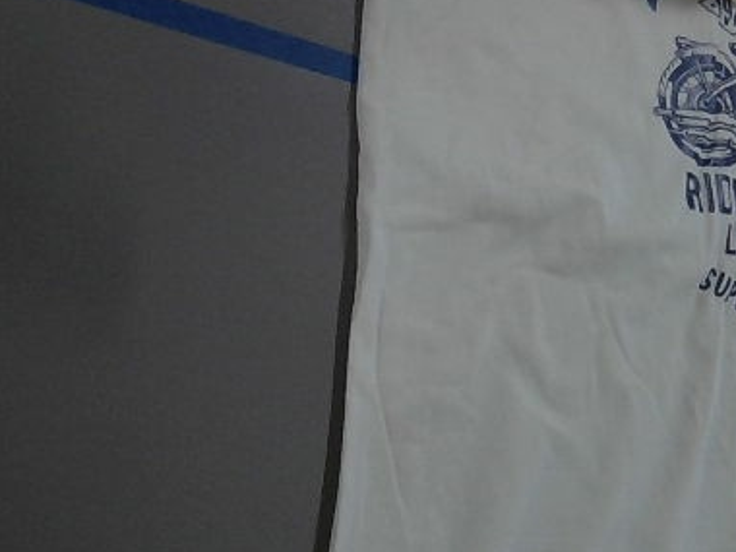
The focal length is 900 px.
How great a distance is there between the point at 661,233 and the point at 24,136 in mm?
229

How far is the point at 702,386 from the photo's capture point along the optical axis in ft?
1.130

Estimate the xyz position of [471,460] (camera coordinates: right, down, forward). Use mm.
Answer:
(35, 61, 303)

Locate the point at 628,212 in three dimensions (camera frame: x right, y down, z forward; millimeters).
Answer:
(100, -24, 339)

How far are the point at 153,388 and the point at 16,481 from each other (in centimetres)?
4.3

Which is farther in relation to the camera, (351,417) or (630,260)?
(630,260)

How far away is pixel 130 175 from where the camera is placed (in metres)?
0.270

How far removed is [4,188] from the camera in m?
0.256

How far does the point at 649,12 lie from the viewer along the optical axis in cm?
36.4

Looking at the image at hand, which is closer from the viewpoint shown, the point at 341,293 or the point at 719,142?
the point at 341,293

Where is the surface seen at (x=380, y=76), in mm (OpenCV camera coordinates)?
(4, -69, 306)

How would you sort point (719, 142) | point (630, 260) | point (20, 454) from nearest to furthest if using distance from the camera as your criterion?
point (20, 454) < point (630, 260) < point (719, 142)

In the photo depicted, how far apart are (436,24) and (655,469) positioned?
18.1 cm

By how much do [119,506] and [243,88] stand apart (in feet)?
0.428

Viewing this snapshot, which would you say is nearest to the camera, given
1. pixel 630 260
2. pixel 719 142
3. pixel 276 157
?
pixel 276 157

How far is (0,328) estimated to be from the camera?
0.827 ft

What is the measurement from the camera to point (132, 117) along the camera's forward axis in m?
0.272

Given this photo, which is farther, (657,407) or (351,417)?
(657,407)

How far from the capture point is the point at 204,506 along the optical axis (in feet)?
0.883

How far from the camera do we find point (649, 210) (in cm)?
34.4

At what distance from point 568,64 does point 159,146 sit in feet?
0.524

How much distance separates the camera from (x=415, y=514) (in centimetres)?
29.3

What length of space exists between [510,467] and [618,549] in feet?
0.172
